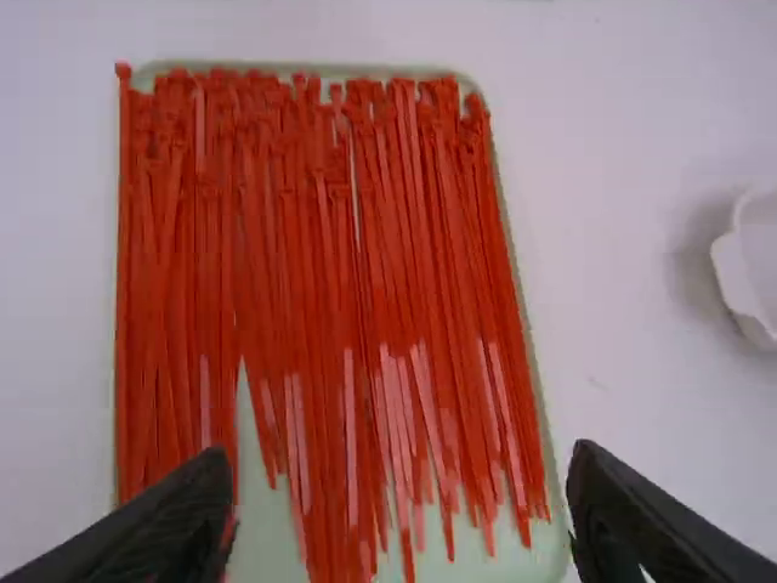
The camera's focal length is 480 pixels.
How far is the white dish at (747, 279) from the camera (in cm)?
36.6
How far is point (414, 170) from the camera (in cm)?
34.6
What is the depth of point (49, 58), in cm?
32.2
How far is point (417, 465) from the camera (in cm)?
29.7
